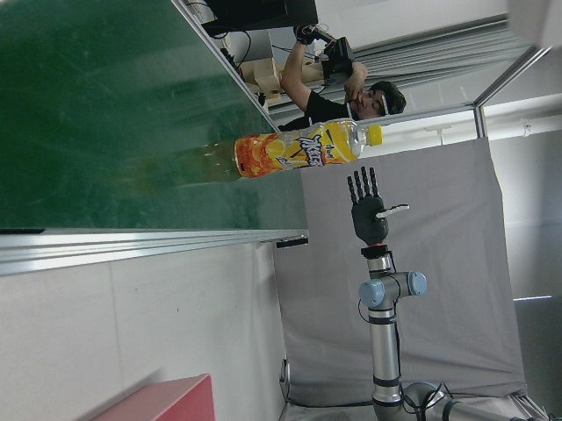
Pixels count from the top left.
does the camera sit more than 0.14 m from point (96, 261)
Yes.
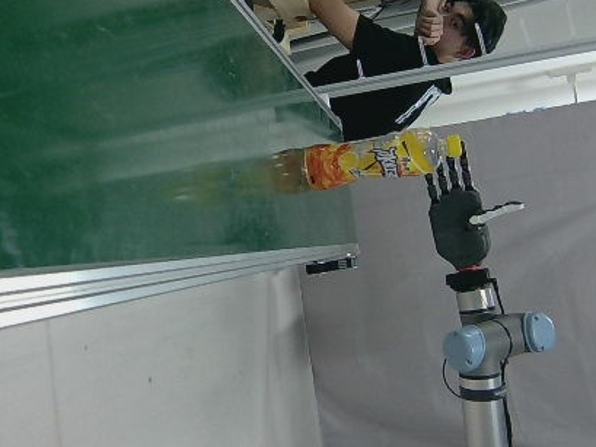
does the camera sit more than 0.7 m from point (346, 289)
Yes.
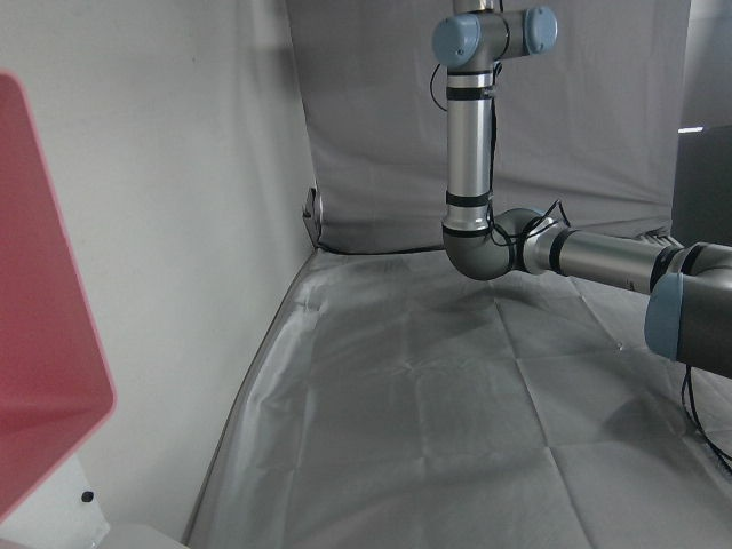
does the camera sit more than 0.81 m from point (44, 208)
No.
